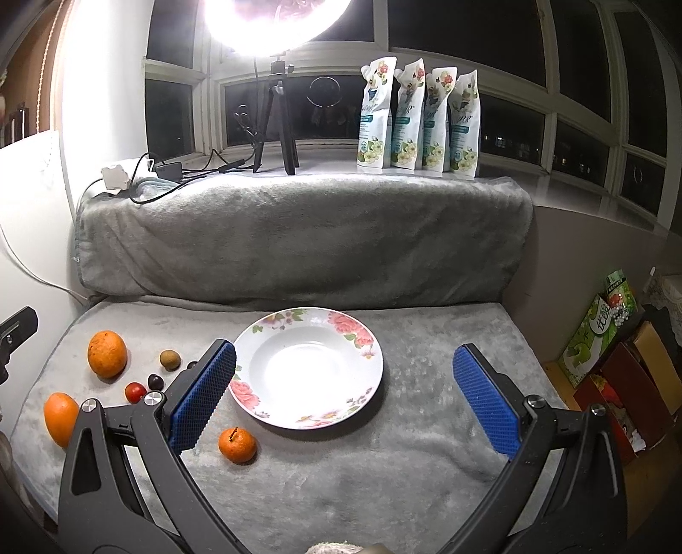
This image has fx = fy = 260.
[INFO] depth order the small mandarin located at (x=238, y=444) vs the spot at pixel (x=183, y=174) - farther: spot at pixel (x=183, y=174)
[INFO] range to the flowered plate located at (x=362, y=337) (cm): 31.9
[INFO] real distance the small mandarin located at (x=238, y=444) to the flowered plate located at (x=362, y=337) (cm): 19.4
[INFO] range the spot at pixel (x=359, y=462) to the spot at pixel (x=171, y=202) (cm): 40.4
[INFO] the spot at pixel (x=359, y=462) camera range (cm): 20.0
[INFO] camera proximity the spot at pixel (x=294, y=124) vs the spot at pixel (x=171, y=202): spot at pixel (x=171, y=202)
[INFO] the spot at pixel (x=201, y=396) distance to camera (cm): 7.4
[INFO] the spot at pixel (x=388, y=204) to the spot at pixel (x=464, y=361) depth separation (cm): 23.0
